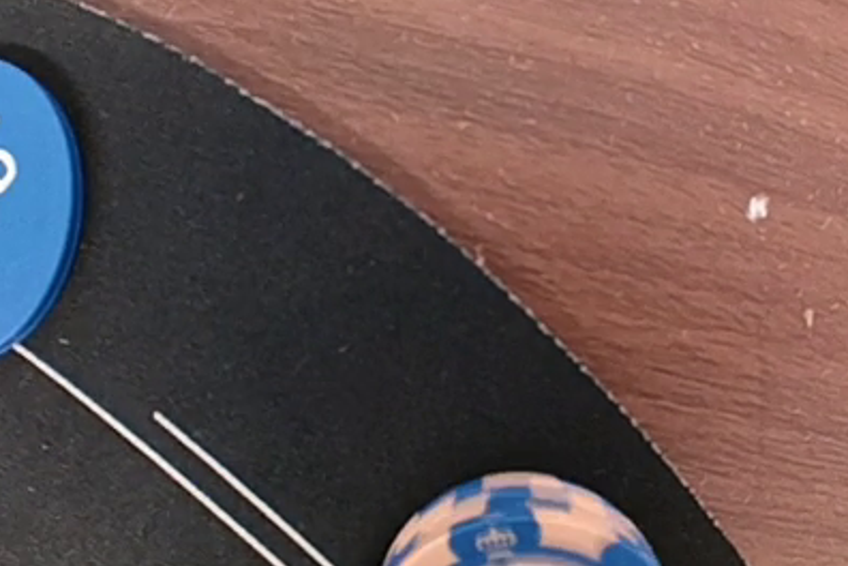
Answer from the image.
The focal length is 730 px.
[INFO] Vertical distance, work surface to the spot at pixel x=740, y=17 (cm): 0.0
